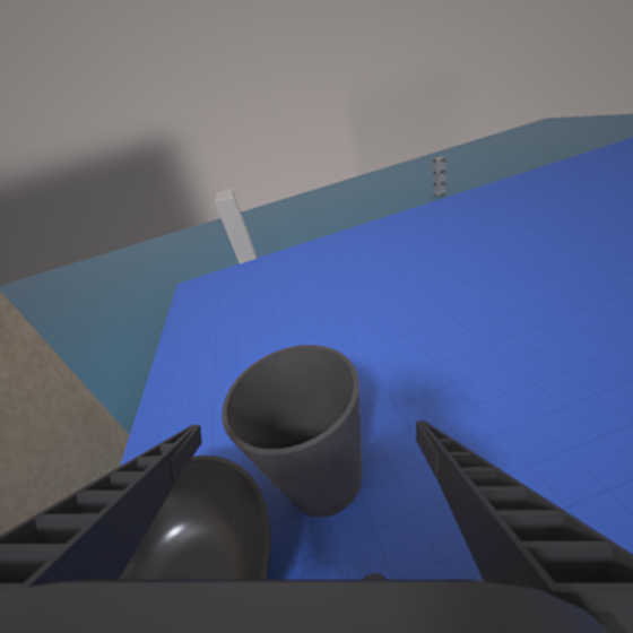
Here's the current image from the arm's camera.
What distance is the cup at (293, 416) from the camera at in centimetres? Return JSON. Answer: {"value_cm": 24.9}
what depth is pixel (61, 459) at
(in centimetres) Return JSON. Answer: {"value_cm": 60.5}
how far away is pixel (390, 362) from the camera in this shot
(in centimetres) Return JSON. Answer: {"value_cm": 32.8}
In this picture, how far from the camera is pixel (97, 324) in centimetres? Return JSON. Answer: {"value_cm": 225.8}
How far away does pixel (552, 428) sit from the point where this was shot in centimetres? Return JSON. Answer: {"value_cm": 23.3}
